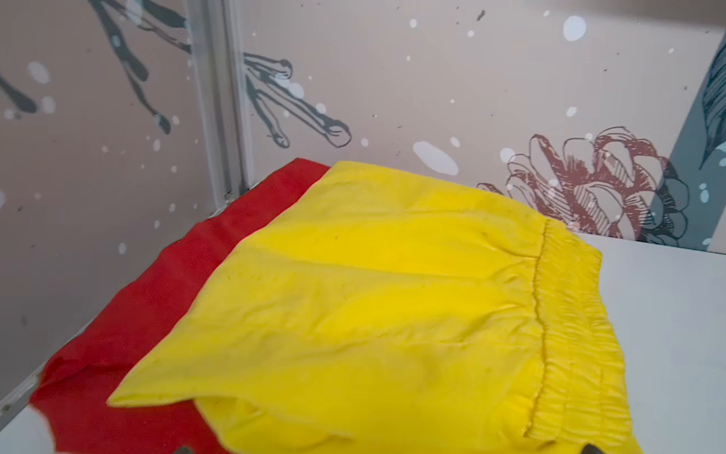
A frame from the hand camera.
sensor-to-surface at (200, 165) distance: 489 millimeters
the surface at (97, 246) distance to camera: 353 millimeters
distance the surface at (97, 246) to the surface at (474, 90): 421 millimeters
